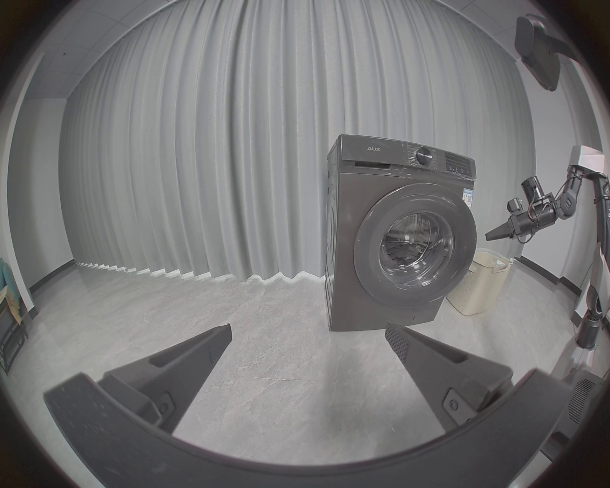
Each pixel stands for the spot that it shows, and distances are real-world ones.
<question>what is distance between pixel (296, 249) and pixel (230, 276)
Tell me briefly.</question>
<answer>Approximately 60.0 cm.</answer>
<question>pixel (260, 375) vs pixel (230, 276), which is further away
Tell me briefly.</question>
<answer>It's pixel (230, 276).</answer>
<question>Using depth, how far is pixel (396, 184) from pixel (293, 246)? Tell me briefly.</question>
<answer>Just about 79.2 cm.</answer>
<question>the depth at pixel (324, 135)? Tell me briefly.</question>
<answer>The depth is 88.1 cm.</answer>
